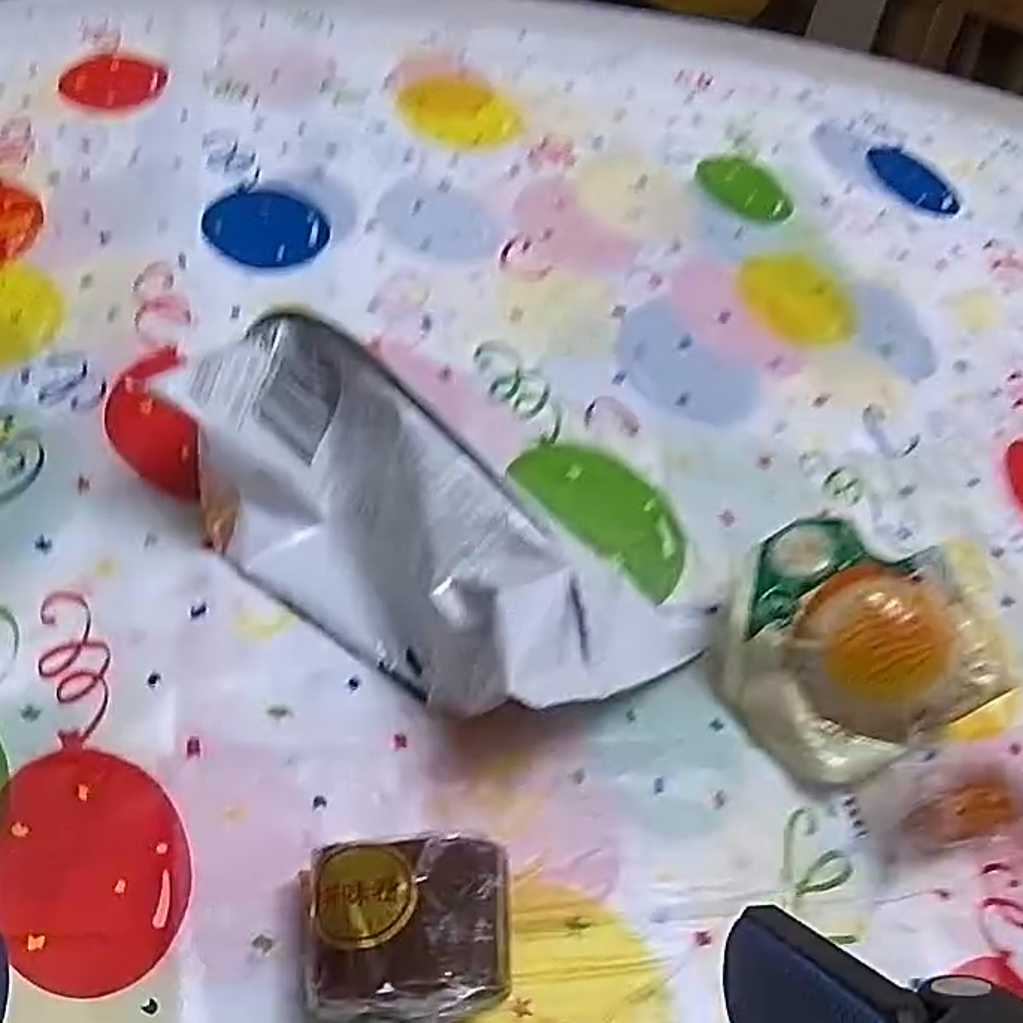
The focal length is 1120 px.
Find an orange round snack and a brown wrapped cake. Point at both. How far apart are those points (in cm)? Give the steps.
Orange round snack: pixel (863, 648), depth ≈ 22.3 cm
Brown wrapped cake: pixel (408, 928), depth ≈ 18.4 cm
Offset across the image ≈ 11.0 cm
Depth offset = 22.3 - 18.4 = 3.9 cm
Total distance = √(offset across the image² + depth offset²) = √(11.0² + 3.9²) = 11.7 cm
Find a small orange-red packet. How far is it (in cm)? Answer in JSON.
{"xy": [971, 813], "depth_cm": 22.9}
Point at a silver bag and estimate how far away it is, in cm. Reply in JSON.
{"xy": [381, 521], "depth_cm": 24.0}
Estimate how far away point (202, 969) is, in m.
0.20
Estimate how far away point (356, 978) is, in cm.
18.2
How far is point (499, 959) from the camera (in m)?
0.18
